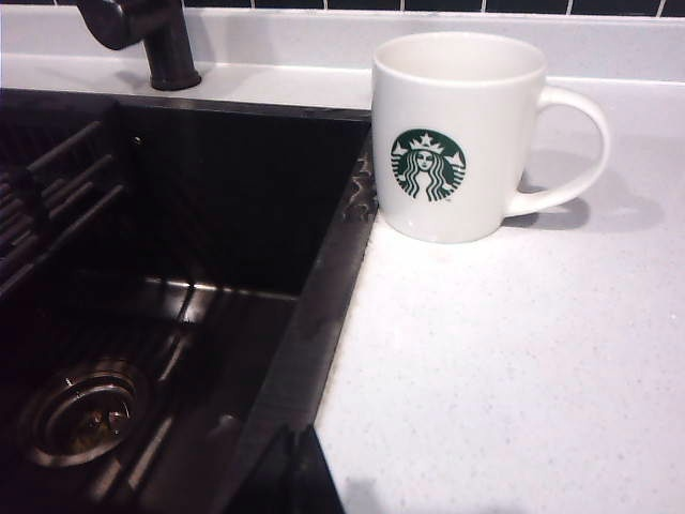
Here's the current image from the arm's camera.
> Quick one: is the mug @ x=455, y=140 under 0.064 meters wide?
No
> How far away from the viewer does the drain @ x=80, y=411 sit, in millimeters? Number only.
451
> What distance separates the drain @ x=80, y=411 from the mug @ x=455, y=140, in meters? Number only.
0.420
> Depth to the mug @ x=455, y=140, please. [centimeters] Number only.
23.0
